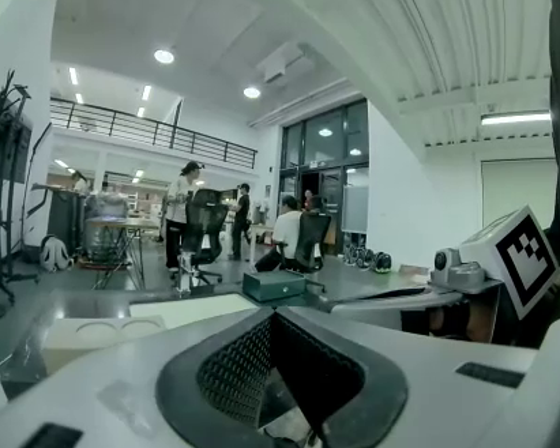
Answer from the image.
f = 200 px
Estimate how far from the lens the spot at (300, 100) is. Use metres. 5.737 m.
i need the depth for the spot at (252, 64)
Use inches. 201.3 in.
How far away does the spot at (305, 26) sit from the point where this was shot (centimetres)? 114.0 cm.
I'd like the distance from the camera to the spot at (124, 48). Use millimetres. 3588 mm.
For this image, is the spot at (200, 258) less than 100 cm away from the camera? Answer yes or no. No.
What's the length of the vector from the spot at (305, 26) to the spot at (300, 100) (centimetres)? 520.3 cm.
